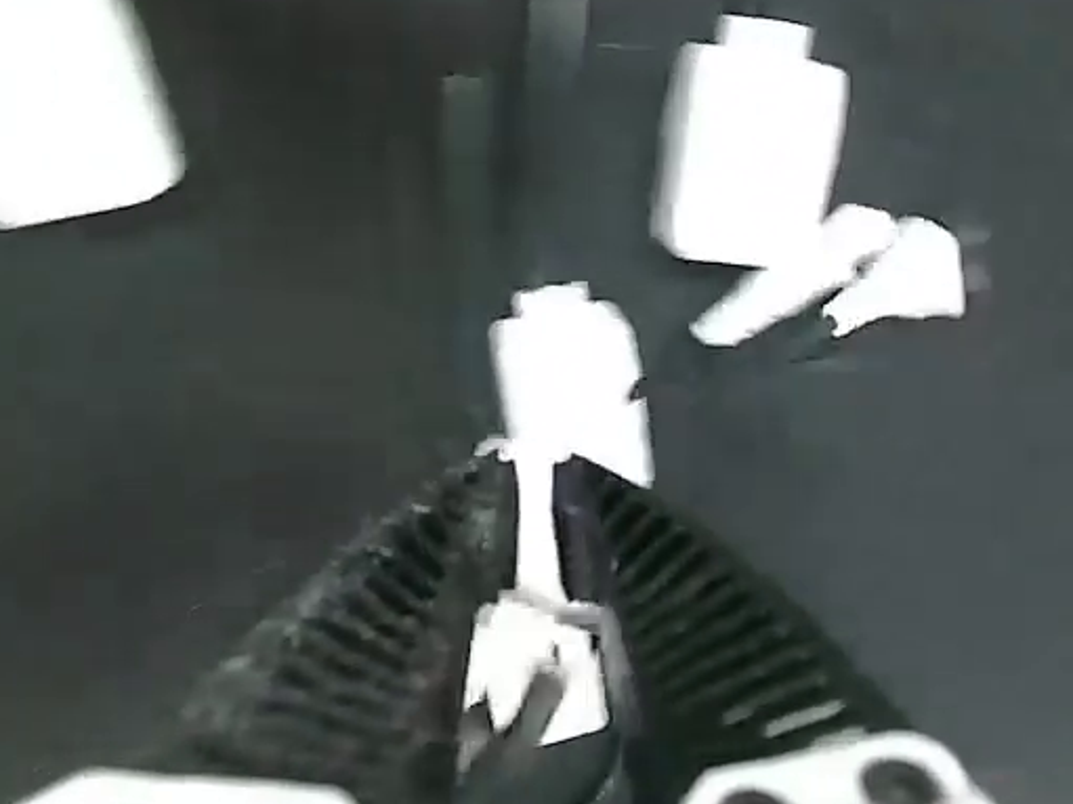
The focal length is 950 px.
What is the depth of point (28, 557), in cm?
23.8
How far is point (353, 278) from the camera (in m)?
0.235
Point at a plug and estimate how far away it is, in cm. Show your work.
Pixel: (754, 114)
Opposite edges: (733, 263), (768, 20)
Apparent size = √((768 - 733)² + (263 - 20)²) = 246 px
Physical size ≈ 6.2 cm
Depth = focal length · physical size / apparent size = 950 · 6.2 / 246 = 23.9 cm
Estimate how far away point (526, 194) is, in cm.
23.9
